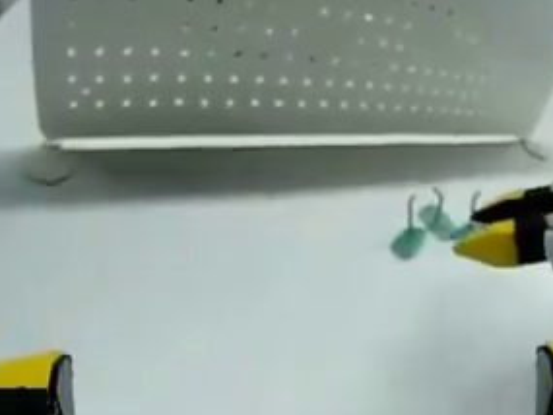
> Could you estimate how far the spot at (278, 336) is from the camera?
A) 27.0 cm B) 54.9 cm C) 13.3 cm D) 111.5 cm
A) 27.0 cm
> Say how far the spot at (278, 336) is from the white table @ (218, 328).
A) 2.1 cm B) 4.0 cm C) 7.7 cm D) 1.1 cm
B) 4.0 cm
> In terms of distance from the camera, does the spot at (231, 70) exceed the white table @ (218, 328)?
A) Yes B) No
A) Yes
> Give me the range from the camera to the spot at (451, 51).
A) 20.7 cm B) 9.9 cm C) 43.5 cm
C) 43.5 cm
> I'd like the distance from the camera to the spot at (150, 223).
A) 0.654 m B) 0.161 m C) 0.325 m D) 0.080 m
C) 0.325 m
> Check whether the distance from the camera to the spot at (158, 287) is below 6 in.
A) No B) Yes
A) No
